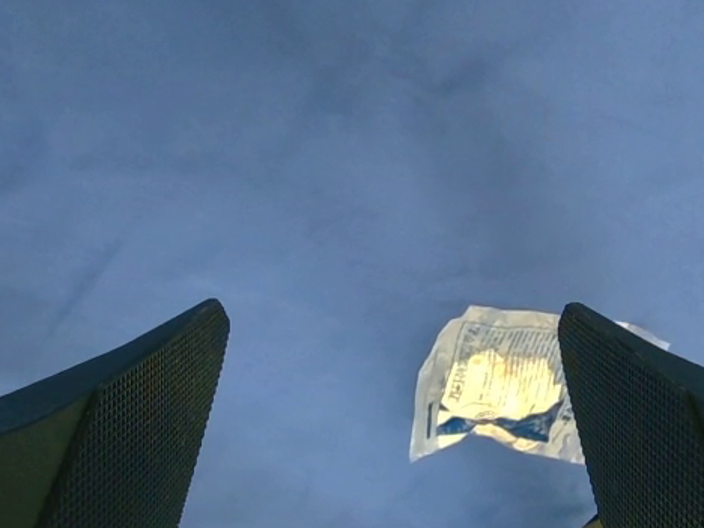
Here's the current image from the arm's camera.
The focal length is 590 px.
(1) Which is the far one, the spot at pixel (548, 65) or the spot at pixel (683, 450)?
Solution: Given the spot at pixel (548, 65) and the spot at pixel (683, 450), the farther one from the lens is the spot at pixel (548, 65).
(2) Which one's nearer, the spot at pixel (462, 197) or the spot at pixel (74, 500)?
Solution: Of the two, the spot at pixel (462, 197) and the spot at pixel (74, 500), the one nearest the camera is the spot at pixel (74, 500).
(3) What's the distance to the spot at pixel (316, 134) from the camera position? Measure in cm.
Solution: Measured from the camera, the spot at pixel (316, 134) is 24.5 centimetres away.
(4) What distance is the spot at pixel (121, 142) from the camera at? Measure in cm.
Solution: Along the camera's viewing axis, the spot at pixel (121, 142) is 24.9 centimetres out.
(5) Would the spot at pixel (373, 441) be more than 70 centimetres from the camera in this shot?
Solution: No.
